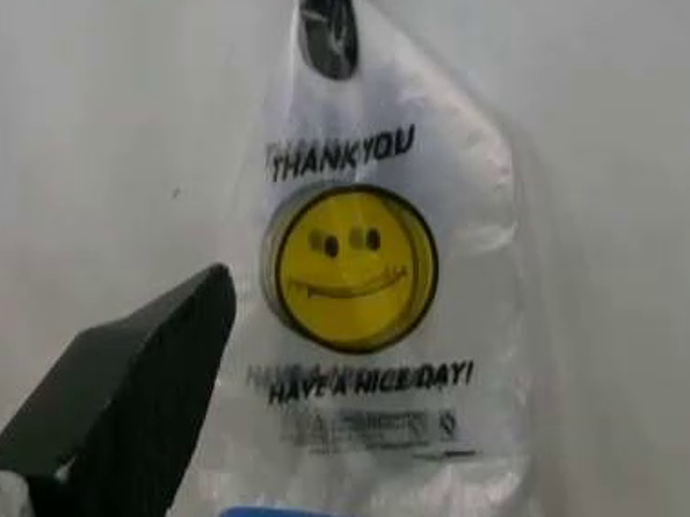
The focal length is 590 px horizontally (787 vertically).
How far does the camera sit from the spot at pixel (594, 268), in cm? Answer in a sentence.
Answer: In camera coordinates, the spot at pixel (594, 268) has a depth of 48.5 cm.
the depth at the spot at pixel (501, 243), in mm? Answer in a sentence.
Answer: From where the picture was taken, the spot at pixel (501, 243) is about 490 mm away.
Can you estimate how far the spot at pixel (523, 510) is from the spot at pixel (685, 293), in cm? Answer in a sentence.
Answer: The spot at pixel (685, 293) and the spot at pixel (523, 510) sit about 19.0 cm from each other.
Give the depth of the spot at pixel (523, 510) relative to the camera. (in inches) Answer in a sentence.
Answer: The z-distance from the camera to the spot at pixel (523, 510) is 18.9 in.
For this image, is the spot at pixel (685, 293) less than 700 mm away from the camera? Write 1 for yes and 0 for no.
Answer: 1
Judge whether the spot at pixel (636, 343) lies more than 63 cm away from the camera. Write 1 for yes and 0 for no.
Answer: 0
